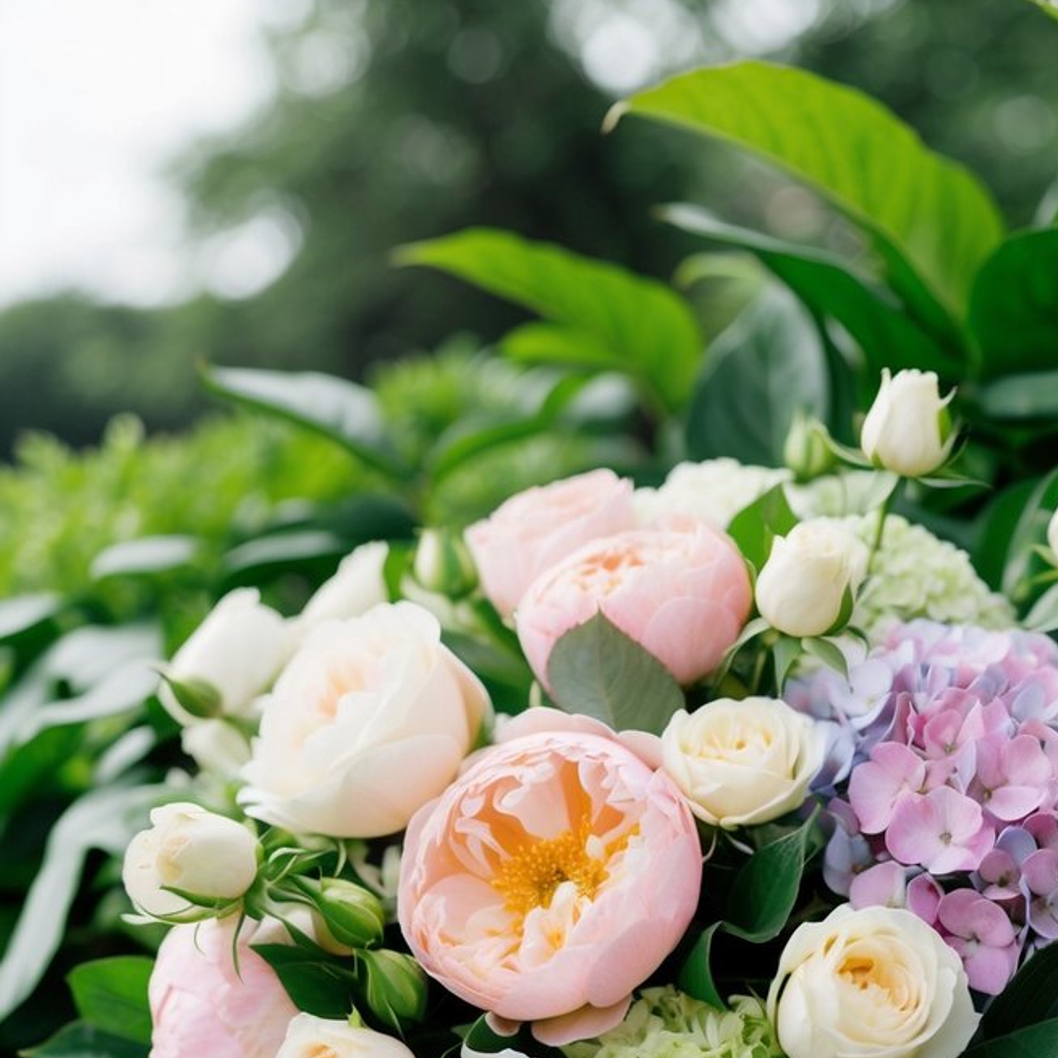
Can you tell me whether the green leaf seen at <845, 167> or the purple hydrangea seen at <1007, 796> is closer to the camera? the purple hydrangea
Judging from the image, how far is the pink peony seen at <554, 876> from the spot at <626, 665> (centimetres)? 7.5 centimetres
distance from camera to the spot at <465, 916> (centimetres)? 67.5 centimetres
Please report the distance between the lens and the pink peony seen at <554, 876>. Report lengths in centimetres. 68.3 centimetres
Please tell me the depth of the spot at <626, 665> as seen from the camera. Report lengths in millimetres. 705 millimetres
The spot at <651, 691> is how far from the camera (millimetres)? 704 millimetres
